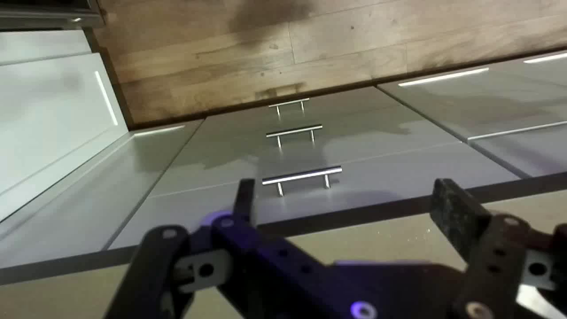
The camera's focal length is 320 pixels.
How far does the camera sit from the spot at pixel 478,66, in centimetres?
About 110 cm
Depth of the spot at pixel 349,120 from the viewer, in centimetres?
About 82 cm
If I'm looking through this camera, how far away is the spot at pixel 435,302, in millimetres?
About 82 mm
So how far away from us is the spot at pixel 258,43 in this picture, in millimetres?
About 1136 mm
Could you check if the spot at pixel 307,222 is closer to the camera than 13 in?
No
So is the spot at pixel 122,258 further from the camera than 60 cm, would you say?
No
